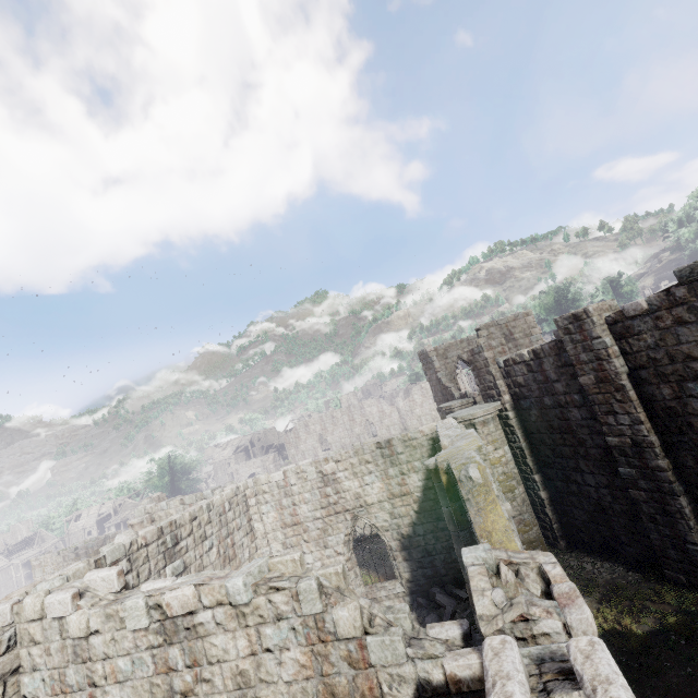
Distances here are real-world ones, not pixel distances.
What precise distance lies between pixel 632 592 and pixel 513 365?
25.8 ft

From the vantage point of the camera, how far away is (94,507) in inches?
2968

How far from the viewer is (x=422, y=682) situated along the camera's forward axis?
4.86 metres

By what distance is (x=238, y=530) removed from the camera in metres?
14.3

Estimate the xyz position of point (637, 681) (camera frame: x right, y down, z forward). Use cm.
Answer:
(667, 768, 807)

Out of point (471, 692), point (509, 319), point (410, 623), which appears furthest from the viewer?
point (509, 319)

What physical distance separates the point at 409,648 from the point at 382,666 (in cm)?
49

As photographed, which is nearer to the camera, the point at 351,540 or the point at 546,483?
the point at 546,483

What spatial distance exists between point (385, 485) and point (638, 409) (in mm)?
9047

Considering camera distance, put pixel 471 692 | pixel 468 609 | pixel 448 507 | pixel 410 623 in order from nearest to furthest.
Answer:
pixel 471 692 → pixel 410 623 → pixel 448 507 → pixel 468 609

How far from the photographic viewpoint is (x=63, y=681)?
6.19 metres

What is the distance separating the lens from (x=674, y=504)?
379 inches

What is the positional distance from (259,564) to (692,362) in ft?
36.5

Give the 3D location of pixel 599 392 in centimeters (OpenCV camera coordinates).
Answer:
(774, 133, 1080)

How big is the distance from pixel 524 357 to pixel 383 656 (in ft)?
37.6

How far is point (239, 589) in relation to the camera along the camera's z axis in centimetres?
555

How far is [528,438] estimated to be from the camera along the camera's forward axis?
47.5ft

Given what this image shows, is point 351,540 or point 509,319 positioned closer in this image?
point 351,540

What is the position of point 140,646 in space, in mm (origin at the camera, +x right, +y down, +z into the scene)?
(-3549, 5049, 5930)

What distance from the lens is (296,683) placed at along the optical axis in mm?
5270

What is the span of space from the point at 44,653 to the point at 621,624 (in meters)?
13.7

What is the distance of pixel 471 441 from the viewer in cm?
938

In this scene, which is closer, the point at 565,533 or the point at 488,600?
the point at 488,600
